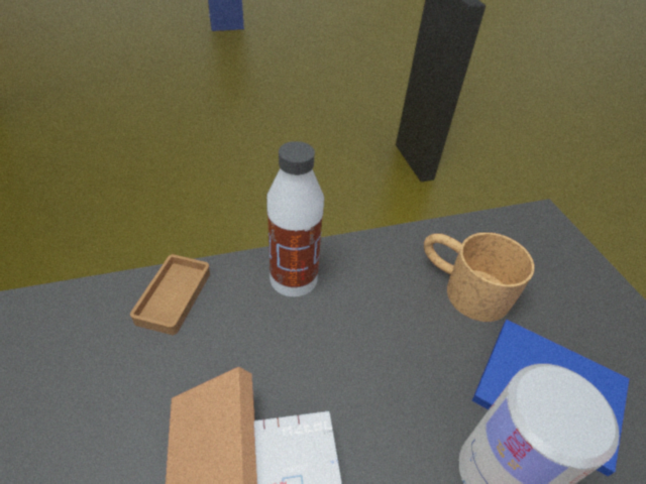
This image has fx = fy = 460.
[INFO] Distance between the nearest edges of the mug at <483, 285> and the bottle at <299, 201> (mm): 117
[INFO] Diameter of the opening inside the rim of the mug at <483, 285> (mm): 67
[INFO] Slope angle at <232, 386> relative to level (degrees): 34
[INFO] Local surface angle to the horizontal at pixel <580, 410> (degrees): 0
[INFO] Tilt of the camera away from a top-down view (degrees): 44
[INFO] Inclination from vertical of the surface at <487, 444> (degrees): 0
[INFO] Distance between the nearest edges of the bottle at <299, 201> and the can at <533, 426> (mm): 203
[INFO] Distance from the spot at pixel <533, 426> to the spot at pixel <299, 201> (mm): 238
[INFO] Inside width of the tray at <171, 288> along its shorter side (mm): 40
